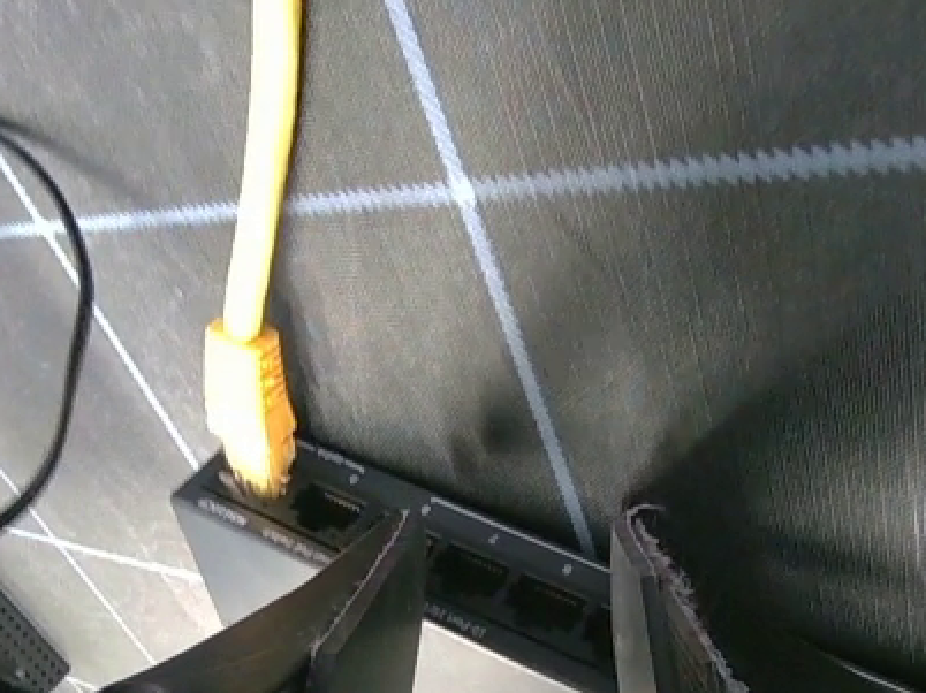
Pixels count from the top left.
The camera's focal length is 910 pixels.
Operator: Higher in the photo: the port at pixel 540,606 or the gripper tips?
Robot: In the photo, the gripper tips appear higher than the port at pixel 540,606.
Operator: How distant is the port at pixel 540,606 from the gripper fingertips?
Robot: Close to 13 millimetres.
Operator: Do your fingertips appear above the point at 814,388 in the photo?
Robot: No.
